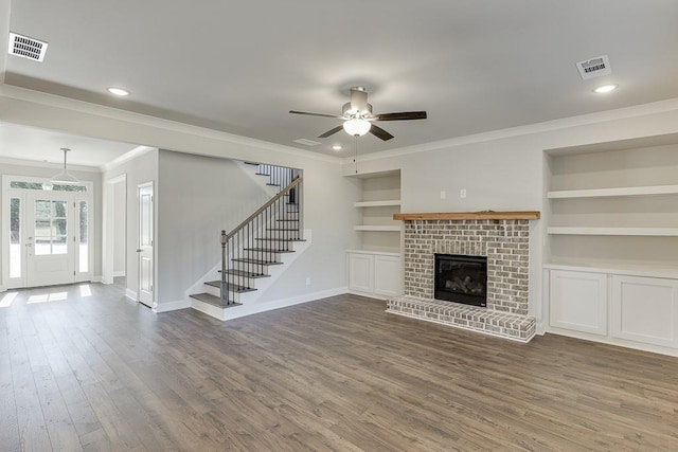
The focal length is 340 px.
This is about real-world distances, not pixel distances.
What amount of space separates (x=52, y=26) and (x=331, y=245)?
5.13 m

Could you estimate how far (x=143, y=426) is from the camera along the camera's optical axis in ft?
8.03

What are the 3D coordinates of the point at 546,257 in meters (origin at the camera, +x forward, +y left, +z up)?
(4.71, -2.88, -0.44)

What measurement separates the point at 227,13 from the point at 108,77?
1741 millimetres

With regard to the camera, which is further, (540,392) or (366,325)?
(366,325)

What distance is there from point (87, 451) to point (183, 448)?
0.60 m

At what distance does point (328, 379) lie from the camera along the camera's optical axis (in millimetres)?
3195

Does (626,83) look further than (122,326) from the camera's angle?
No

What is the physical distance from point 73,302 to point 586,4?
7986mm

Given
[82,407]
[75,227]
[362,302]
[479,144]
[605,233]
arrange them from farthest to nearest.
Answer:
[75,227] → [362,302] → [479,144] → [605,233] → [82,407]

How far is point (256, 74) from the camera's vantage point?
124 inches

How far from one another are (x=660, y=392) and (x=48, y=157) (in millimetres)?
10012

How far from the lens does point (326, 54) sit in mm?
2801

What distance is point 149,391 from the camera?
9.68 feet

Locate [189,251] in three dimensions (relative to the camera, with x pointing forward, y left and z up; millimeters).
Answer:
(5809, 2572, -436)

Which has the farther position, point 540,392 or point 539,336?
point 539,336

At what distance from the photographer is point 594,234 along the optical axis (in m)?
4.45

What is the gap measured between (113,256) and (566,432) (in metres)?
9.40

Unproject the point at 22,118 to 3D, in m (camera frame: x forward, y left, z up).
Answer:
(3.50, 3.27, 1.12)

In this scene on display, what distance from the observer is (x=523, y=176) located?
4.75 metres

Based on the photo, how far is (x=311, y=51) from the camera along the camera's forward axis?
9.02 ft

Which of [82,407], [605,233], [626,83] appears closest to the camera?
[82,407]

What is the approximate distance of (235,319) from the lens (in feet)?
16.8
